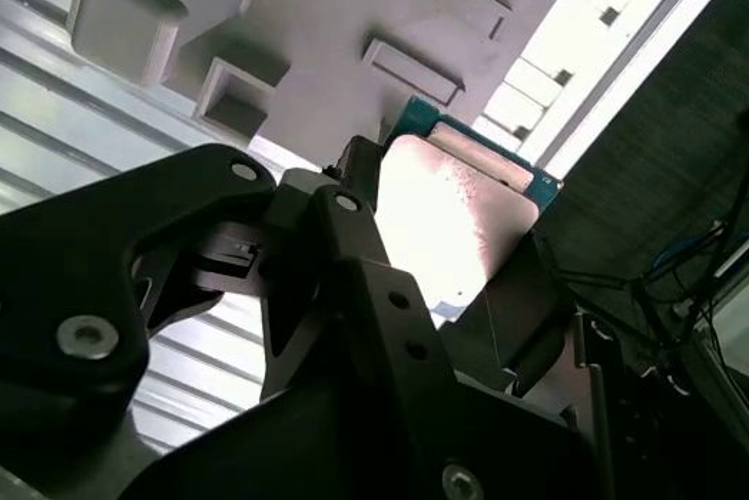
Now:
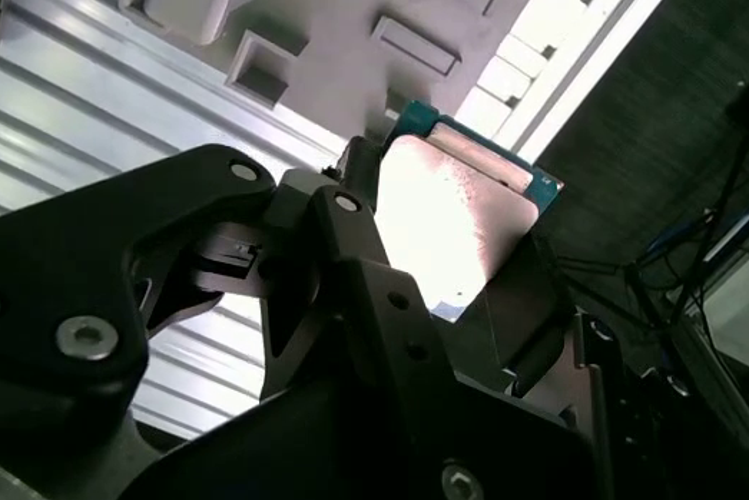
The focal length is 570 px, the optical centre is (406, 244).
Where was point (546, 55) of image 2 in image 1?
[560, 81]
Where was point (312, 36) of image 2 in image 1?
[294, 61]
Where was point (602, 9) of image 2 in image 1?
[625, 30]
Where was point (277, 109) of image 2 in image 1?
[255, 142]
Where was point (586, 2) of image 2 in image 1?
[607, 21]
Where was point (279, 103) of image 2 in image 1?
[258, 136]
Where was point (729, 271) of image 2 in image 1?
[739, 285]
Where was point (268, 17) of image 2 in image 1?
[241, 41]
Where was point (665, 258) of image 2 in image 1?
[673, 271]
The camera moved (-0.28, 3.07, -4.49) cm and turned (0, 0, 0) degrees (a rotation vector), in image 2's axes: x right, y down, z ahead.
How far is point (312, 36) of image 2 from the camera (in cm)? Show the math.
Same point in image 1: (294, 61)
Lens distortion: small
Corrected for the turn = (294, 61) rotated by (0, 0, 0) degrees = (294, 61)
Disparity in y = 61 − 36 = 25 px
Pixels from centre = 61 − 244 = -183 px
Depth = (focal length × move down − pixels from centre × move ahead) / disparity = (570 × 3.07 − (-183) × (-4.49)) / 25 = (1749.9 − 821.67) / 25 = 928.23 / 25 = 37.1 cm
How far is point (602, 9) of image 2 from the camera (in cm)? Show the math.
Same point in image 1: (625, 30)
Lens distortion: small
Corrected for the turn = (625, 30) rotated by (0, 0, 0) degrees = (625, 30)
Disparity in x = 625 − 602 = 23 px
Pixels from centre = 625 − 406 = 219 px
Depth = (focal length × move right − pixels from centre × move ahead) / disparity = (570 × (-0.28) − 219 × (-4.49)) / 23 = (-159.6 − (-983.31)) / 23 = 823.71 / 23 = 35.8 cm
